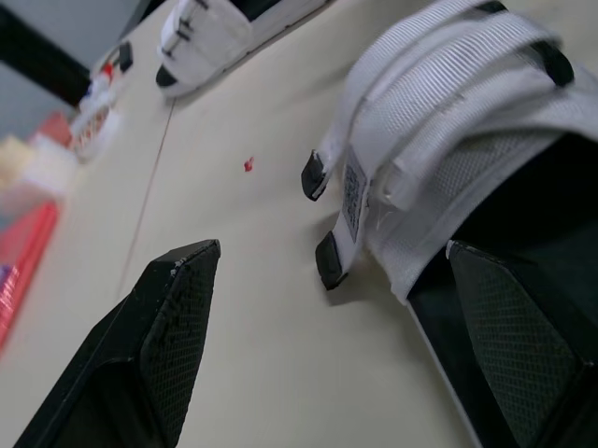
Operator: What length does the black plastic buckle at 327,254 have? Roughly is fine.
Robot: about 1 inch
Operator: What's the depth of the black plastic buckle at 327,254 in this frame? Roughly is fine.
Robot: about 7 inches
Operator: What's the depth to the labelled strap at 428,88? Roughly is fine.
Robot: about 4 inches
